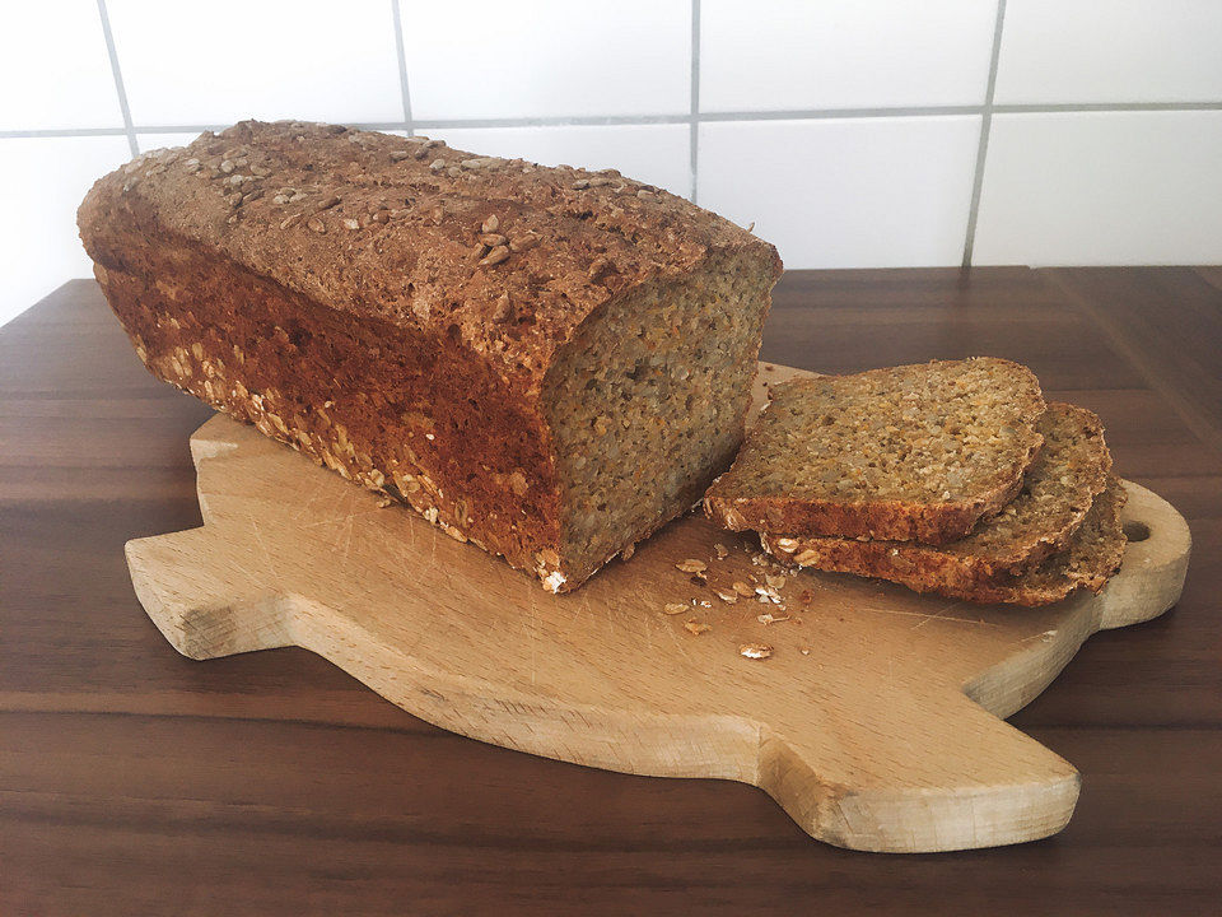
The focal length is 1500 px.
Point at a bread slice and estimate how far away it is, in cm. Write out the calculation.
Pixel: (1038, 581)
Edge pixels: (765, 548), (1122, 550)
Apparent span = sqrt((1122 - 765)^2 + (550 - 548)^2) = 357 px
Real span: about 10.0 cm
Distance from the camera = focal length * real span / apparent span = 1500 * 10.0 / 357 = 42.0 cm
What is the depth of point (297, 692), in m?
0.417
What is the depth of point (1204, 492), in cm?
48.9
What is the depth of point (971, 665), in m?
0.401
